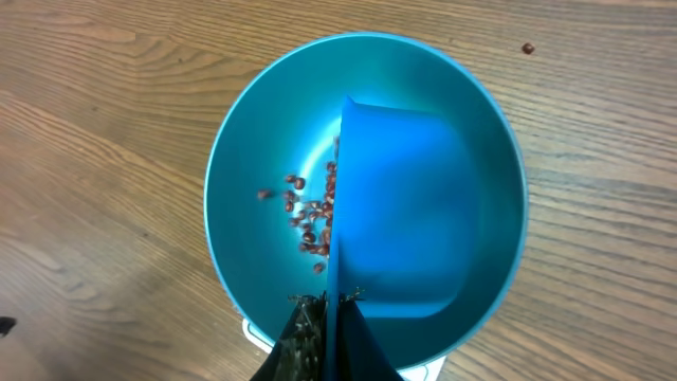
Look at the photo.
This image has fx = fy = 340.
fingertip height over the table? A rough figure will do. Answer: 170mm
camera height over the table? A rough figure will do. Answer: 260mm
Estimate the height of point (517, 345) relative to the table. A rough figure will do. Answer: 0mm
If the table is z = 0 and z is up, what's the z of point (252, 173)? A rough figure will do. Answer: 75mm
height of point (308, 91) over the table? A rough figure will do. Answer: 77mm
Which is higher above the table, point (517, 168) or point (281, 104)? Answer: point (517, 168)
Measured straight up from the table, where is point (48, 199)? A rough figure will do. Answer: 0mm
